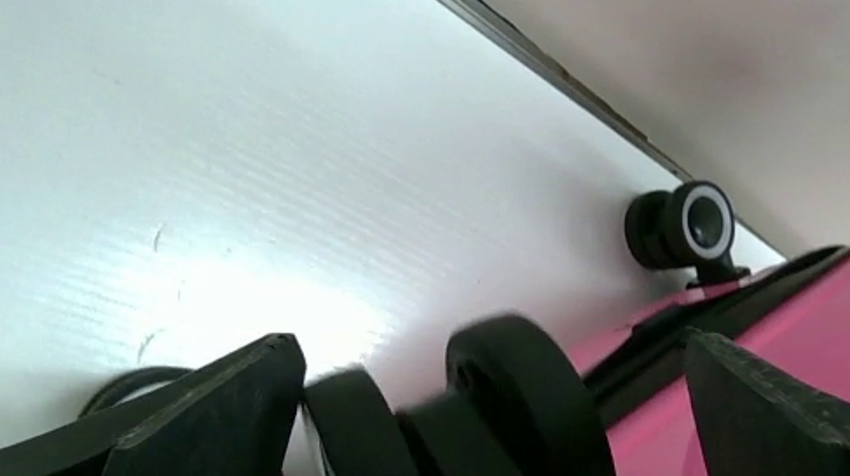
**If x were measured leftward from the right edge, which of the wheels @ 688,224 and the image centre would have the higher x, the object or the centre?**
The centre.

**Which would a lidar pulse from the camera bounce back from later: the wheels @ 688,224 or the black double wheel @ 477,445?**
The wheels.

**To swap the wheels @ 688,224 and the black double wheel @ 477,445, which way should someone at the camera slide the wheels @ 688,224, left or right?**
Left.

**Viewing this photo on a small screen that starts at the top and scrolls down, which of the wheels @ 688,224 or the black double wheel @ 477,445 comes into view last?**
The black double wheel.

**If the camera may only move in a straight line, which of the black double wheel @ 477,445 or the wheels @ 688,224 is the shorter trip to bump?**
The black double wheel.

